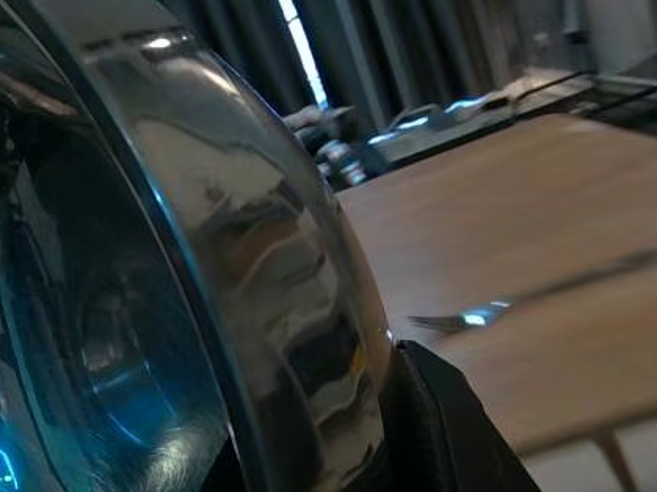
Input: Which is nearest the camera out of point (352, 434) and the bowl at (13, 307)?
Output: point (352, 434)
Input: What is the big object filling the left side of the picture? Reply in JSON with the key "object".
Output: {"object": "shiny metal bowl or similar rounded container"}
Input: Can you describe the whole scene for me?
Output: A shiny, rounded metal container is very close to the camera, with a dark gripper part beside it. Behind it is a wooden table with a thin, shiny item lying on it. Dark curtains with a bright gap and some blurry clutter are in the background.
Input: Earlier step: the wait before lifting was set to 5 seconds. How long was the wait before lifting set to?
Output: The wait before lifting was set to 5 seconds.
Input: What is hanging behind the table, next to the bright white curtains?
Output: The curtains are dark rather than bright white, and the only bright thing beside them is a narrow strip of light showing through a gap.
